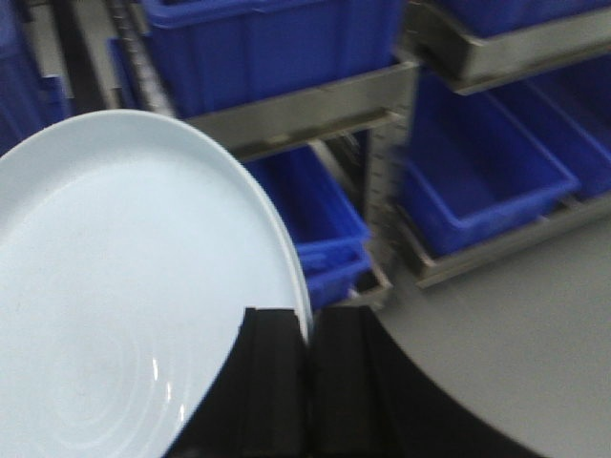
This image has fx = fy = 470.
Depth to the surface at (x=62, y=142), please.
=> around 200 mm
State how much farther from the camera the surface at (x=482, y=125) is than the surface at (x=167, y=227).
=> around 1173 mm
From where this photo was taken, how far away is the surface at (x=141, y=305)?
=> around 182 mm
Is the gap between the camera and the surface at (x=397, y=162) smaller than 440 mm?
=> no
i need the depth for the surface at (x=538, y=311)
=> around 1283 mm
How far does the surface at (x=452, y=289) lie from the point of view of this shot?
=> around 1327 mm
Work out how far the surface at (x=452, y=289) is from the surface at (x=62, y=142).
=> around 1263 mm
